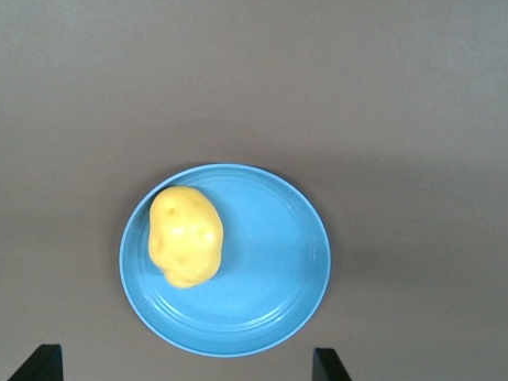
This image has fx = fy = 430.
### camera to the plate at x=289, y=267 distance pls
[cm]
Looks like 42.1 cm.

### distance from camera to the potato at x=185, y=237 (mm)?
I'd estimate 365 mm.

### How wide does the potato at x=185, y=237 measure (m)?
About 0.065 m.

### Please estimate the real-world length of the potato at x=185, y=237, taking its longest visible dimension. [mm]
Approximately 91 mm.

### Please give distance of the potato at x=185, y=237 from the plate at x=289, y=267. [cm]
It's about 11.8 cm.

